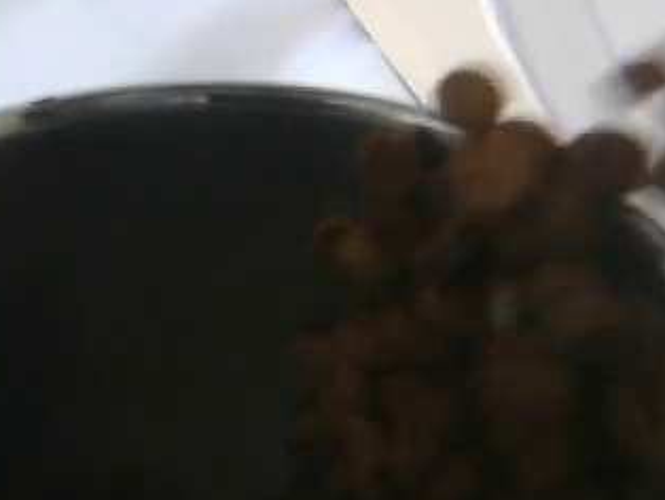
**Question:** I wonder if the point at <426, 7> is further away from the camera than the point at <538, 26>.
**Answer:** yes

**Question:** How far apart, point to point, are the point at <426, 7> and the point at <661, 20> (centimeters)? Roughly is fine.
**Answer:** approx. 36 cm

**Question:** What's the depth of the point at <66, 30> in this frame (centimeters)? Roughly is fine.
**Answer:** approx. 52 cm

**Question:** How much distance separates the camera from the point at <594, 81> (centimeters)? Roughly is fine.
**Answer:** approx. 13 cm

